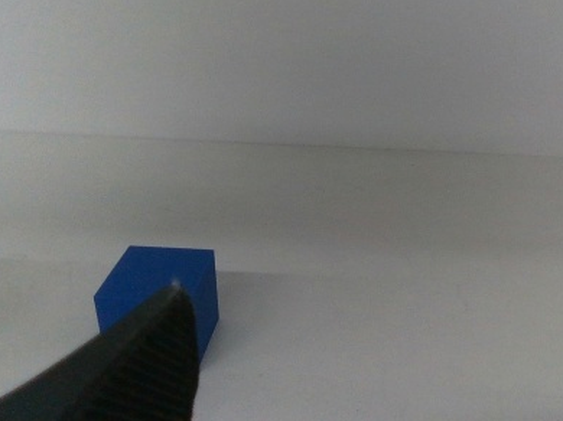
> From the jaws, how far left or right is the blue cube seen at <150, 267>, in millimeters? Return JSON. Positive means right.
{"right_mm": -125}
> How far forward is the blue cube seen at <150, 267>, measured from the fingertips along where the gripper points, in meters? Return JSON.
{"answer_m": 0.227}
